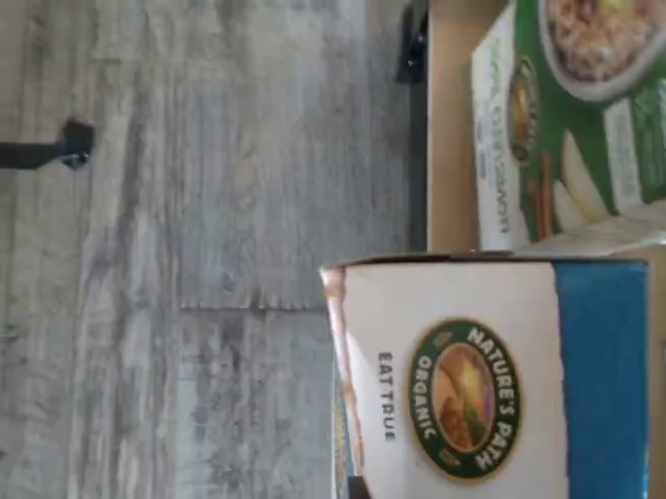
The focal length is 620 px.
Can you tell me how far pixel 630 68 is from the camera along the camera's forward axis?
0.210 m

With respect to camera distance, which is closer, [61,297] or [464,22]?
[464,22]

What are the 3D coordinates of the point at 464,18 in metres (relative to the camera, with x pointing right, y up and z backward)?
(0.076, 0.151, -0.391)

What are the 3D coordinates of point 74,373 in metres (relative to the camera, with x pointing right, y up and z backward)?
(-0.182, -0.077, -0.429)

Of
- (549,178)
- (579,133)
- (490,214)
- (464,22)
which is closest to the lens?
(579,133)

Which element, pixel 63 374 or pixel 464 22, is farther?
pixel 63 374

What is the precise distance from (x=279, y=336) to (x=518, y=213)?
20.1 centimetres

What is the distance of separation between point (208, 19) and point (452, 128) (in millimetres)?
209

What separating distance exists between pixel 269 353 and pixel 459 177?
0.585 ft

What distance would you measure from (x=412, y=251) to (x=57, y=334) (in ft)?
0.832

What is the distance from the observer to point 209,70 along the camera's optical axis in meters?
0.461

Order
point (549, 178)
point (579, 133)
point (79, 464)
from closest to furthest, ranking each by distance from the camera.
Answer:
point (579, 133) → point (549, 178) → point (79, 464)

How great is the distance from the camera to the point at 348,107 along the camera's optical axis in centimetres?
46.6

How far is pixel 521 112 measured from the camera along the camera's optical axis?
0.979ft

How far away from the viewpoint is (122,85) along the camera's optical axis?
45.6 cm

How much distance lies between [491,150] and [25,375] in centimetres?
33.7

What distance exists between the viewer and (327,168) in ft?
1.504

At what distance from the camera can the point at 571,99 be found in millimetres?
250

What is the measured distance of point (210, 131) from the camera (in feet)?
1.494

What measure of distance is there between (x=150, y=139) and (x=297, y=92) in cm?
11.2

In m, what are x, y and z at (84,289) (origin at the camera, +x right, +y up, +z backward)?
(-0.178, -0.020, -0.436)

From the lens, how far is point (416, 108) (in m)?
0.467
